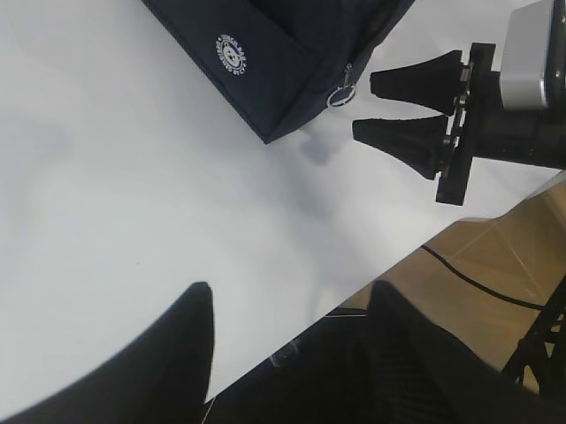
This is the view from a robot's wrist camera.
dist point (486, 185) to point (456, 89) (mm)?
about 227 mm

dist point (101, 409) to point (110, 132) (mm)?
about 378 mm

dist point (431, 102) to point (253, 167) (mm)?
about 180 mm

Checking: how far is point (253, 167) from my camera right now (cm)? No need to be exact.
about 43 cm

